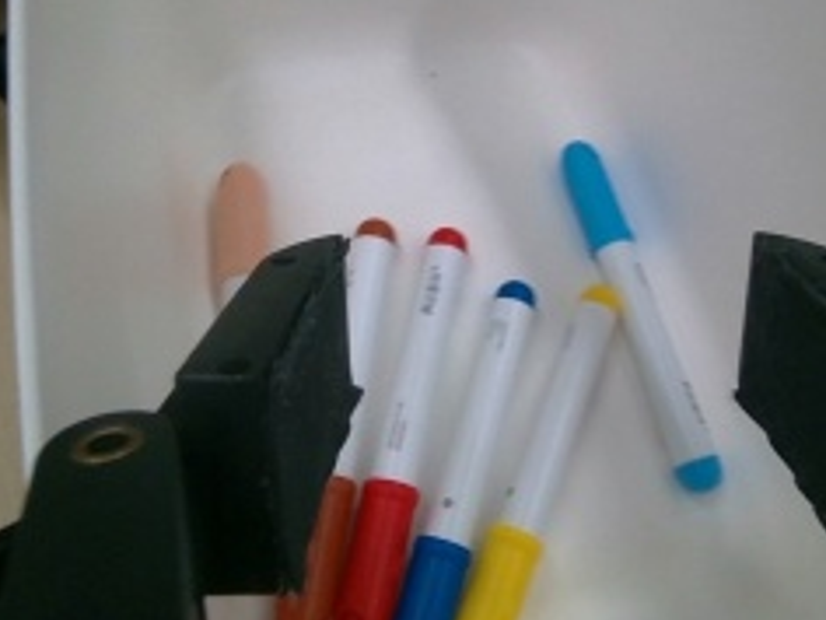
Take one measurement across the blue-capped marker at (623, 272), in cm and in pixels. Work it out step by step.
True size ~ 13.1 cm
Opposite edges: (575, 142), (705, 489)
Size in the image = sqrt((705 - 575)**2 + (489 - 142)**2) = 371 px
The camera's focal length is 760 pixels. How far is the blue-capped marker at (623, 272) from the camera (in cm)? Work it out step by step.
Depth = focal length * true size / size in the image = 760 * 13.1 / 371 = 26.8 cm
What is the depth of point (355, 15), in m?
0.296
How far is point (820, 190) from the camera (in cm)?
21.3
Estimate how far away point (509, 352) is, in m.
0.256
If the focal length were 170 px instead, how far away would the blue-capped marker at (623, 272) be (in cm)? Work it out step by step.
Depth = focal length * true size / size in the image = 170 * 13.1 / 371 = 6.0 cm
